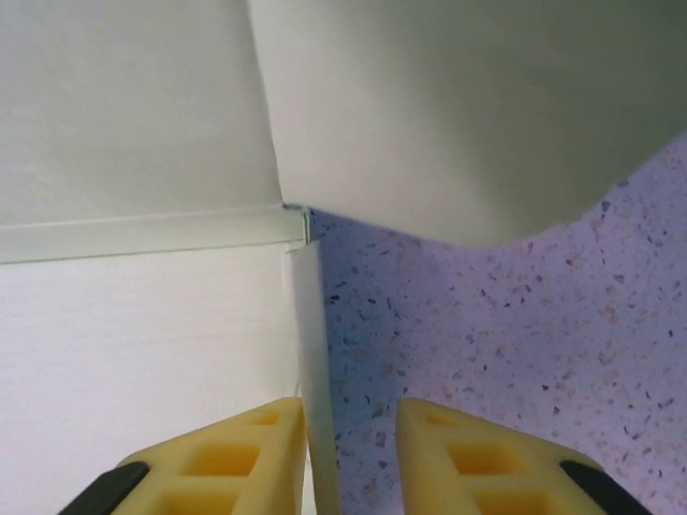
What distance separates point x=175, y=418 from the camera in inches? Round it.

5 inches

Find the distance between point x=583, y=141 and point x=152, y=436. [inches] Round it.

6 inches

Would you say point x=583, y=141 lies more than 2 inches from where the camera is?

yep

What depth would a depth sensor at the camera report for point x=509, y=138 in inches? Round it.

5 inches

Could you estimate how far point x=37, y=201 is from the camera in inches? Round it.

4 inches

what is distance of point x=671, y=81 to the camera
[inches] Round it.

5 inches

